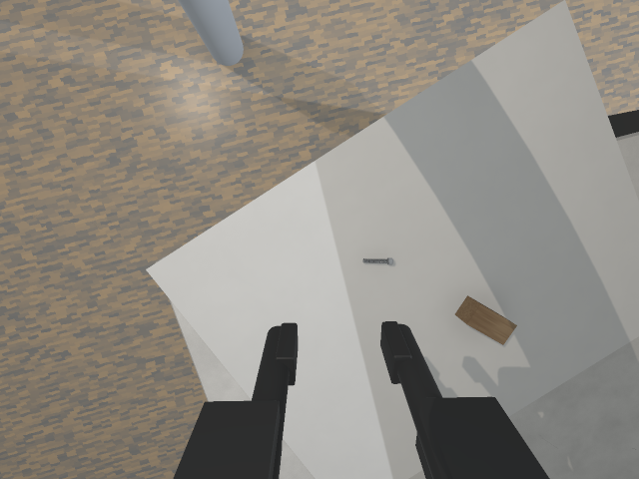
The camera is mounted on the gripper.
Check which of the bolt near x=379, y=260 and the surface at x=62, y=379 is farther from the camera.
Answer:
the surface at x=62, y=379
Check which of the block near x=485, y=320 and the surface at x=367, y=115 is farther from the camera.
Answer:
the surface at x=367, y=115
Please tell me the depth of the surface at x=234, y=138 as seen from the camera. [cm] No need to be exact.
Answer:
approx. 89 centimetres
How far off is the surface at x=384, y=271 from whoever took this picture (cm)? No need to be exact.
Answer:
approx. 35 centimetres
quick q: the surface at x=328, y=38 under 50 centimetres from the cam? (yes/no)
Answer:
no
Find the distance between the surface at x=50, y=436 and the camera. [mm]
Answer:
approx. 1006 millimetres
